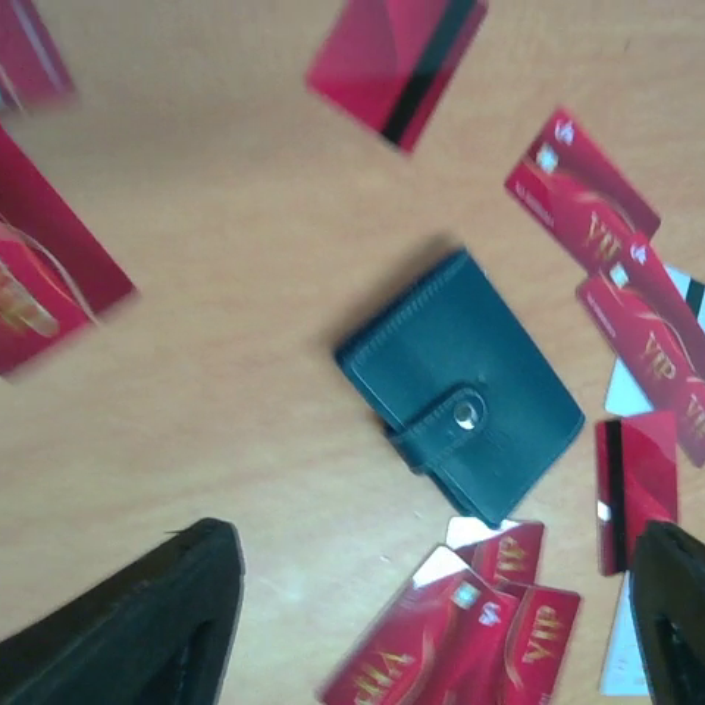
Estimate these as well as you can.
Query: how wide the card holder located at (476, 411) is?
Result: 3.1 in, roughly.
